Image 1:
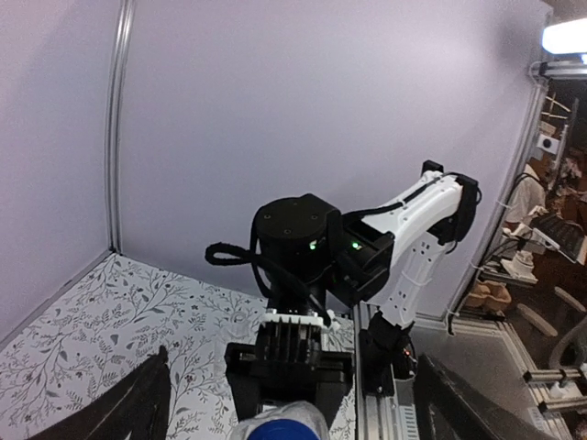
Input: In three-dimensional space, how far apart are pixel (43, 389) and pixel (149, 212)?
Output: 54.6 centimeters
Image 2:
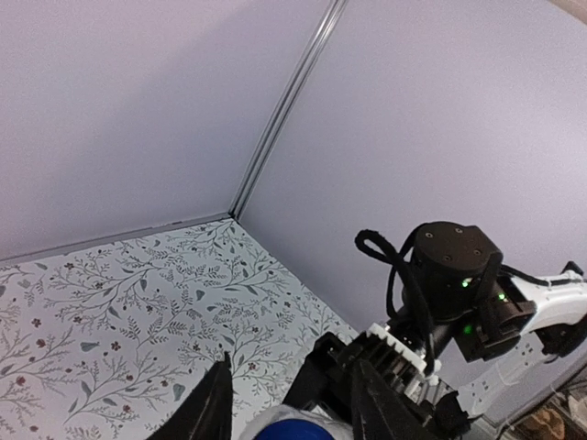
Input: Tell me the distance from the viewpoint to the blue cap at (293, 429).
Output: 8.4 centimeters
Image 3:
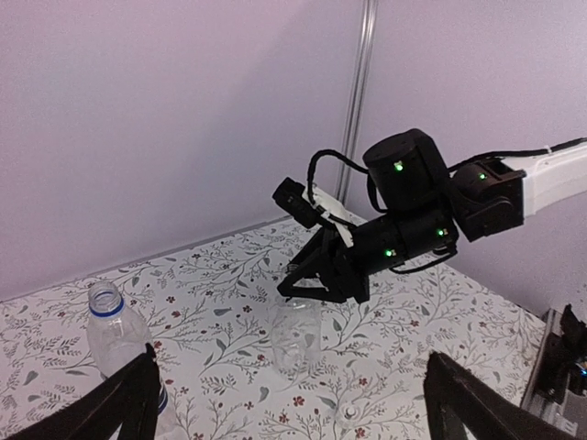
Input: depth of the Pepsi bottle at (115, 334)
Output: 21.5 centimeters
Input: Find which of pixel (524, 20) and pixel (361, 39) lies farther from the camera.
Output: Pixel (361, 39)
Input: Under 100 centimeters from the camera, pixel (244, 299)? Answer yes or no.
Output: Yes
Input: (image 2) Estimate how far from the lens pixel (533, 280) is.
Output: 27.2 centimeters
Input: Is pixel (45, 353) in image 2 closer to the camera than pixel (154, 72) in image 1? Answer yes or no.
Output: Yes
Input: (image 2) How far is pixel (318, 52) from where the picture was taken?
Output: 74.8 centimeters
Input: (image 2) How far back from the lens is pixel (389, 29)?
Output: 64.0 centimeters
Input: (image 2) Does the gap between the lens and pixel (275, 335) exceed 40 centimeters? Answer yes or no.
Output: Yes
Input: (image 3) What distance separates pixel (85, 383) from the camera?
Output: 33.9 centimeters
